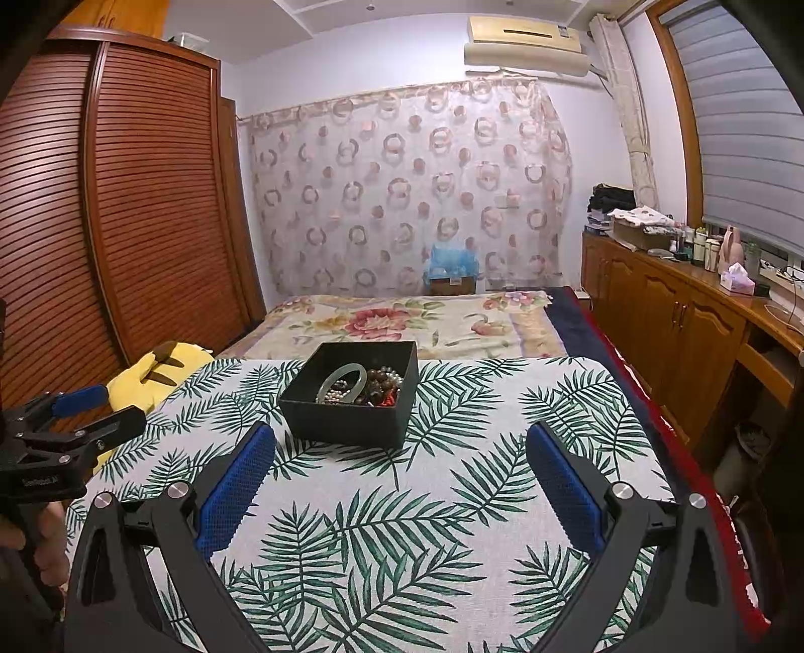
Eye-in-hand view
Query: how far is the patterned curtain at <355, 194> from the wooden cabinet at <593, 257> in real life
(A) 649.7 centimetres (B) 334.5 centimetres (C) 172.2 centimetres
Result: C
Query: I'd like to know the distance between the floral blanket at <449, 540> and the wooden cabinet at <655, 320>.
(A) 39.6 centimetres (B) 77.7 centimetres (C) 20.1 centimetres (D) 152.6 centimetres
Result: D
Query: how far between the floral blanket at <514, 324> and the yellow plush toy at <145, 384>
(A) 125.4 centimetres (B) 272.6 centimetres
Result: A
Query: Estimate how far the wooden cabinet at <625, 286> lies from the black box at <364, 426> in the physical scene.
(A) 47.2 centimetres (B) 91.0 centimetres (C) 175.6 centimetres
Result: C
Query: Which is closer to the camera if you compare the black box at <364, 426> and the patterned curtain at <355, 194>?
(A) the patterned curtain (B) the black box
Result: B
